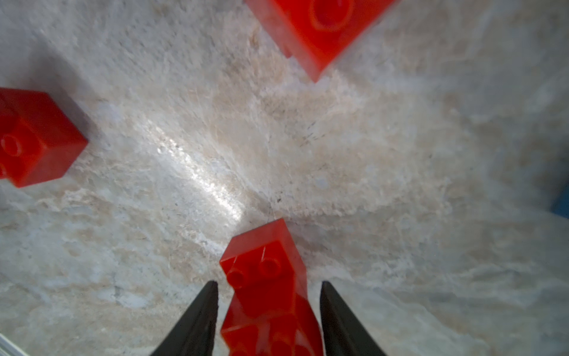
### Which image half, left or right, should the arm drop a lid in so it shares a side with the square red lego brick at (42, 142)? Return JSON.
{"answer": "left"}

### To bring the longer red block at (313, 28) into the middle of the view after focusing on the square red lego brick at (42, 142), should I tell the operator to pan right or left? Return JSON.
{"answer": "right"}

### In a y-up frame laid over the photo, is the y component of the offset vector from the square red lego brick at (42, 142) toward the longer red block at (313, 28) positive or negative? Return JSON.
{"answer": "positive"}

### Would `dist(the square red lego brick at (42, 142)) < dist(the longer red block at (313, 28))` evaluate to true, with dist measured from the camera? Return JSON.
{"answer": "no"}

